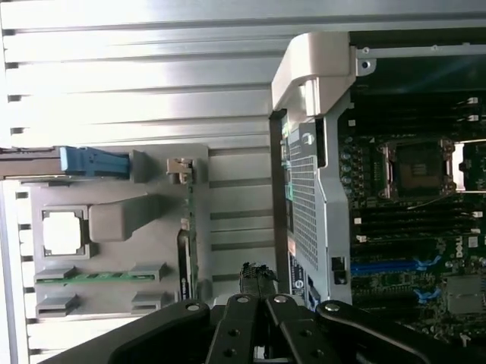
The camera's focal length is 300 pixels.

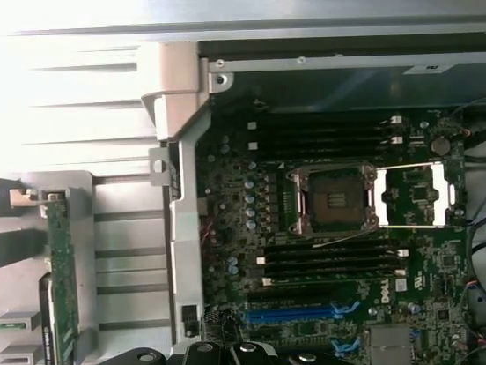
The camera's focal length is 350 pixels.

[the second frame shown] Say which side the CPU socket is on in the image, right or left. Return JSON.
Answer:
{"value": "right"}
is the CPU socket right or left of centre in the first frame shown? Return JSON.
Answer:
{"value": "right"}
